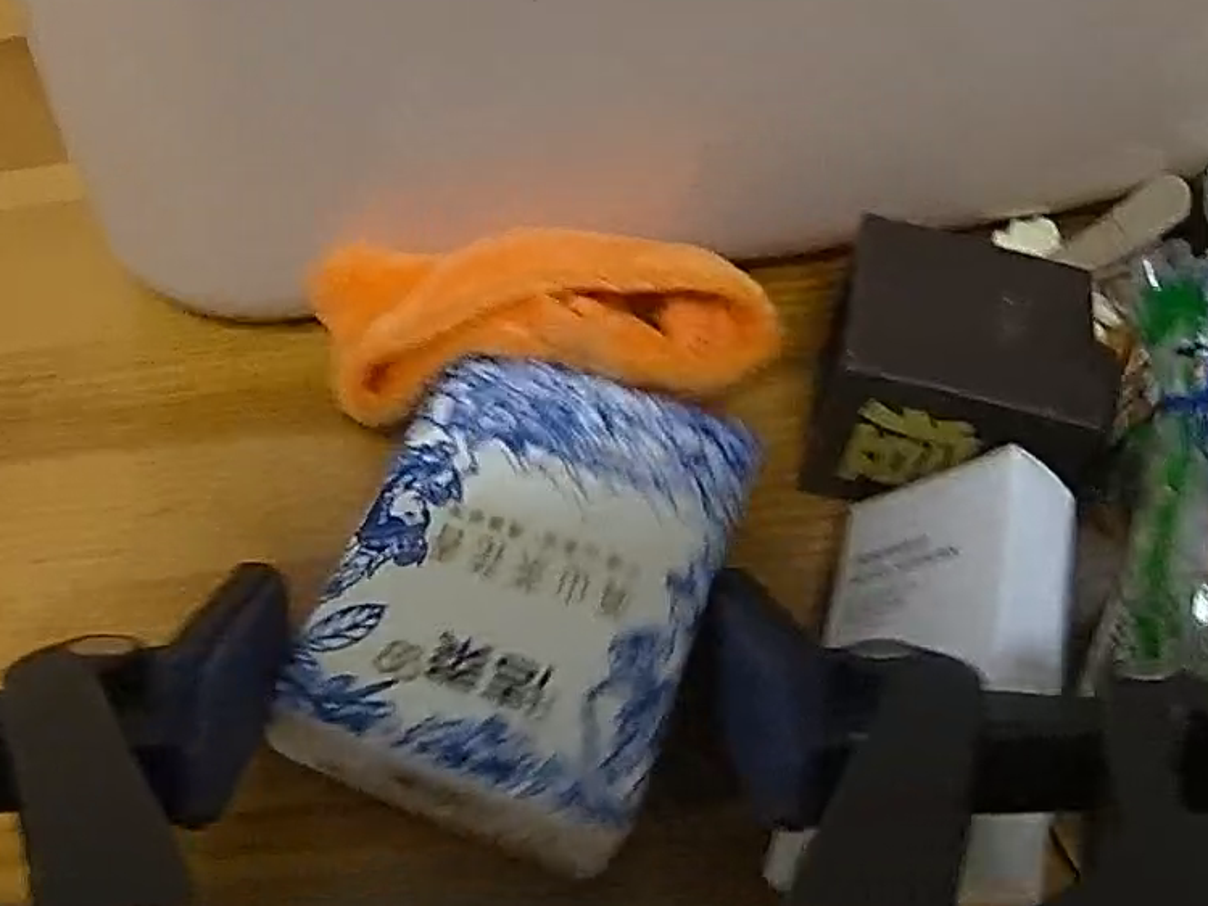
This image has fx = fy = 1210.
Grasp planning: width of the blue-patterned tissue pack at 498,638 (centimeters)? 4.5cm
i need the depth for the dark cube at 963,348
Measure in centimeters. 16.1cm
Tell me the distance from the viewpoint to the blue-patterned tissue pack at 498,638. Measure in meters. 0.142m
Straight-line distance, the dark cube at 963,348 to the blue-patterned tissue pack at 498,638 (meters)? 0.076m
